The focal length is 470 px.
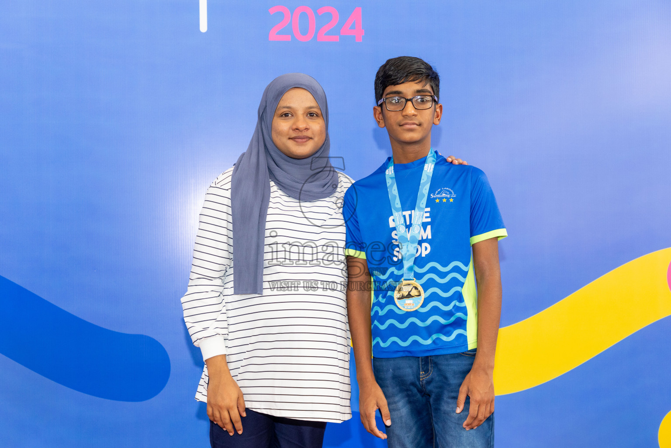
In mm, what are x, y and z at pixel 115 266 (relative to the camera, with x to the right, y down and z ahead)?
(-1121, 214, 2395)

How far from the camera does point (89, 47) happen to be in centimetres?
241

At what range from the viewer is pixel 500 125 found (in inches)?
101

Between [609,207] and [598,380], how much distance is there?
96 cm

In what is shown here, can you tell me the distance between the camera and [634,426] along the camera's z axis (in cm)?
259

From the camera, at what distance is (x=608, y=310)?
258 centimetres

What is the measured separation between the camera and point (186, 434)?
2.41 metres

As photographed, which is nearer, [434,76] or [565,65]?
[434,76]

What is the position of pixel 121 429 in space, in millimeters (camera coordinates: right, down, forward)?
(-1078, 1032, 2369)

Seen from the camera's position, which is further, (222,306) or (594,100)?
(594,100)

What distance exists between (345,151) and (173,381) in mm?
1483

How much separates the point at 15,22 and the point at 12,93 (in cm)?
36

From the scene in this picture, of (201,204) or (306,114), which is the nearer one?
(306,114)

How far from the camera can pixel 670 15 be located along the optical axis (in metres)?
2.69

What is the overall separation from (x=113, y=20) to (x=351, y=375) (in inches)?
87.1

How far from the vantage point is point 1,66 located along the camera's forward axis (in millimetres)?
2375

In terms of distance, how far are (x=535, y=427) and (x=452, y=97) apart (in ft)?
6.02

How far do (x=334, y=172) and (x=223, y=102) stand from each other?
1.07m

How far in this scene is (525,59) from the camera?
8.51 ft

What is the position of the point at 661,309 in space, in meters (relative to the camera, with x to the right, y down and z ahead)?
(1.81, 0.48, 2.61)

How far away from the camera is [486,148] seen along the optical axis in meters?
2.56
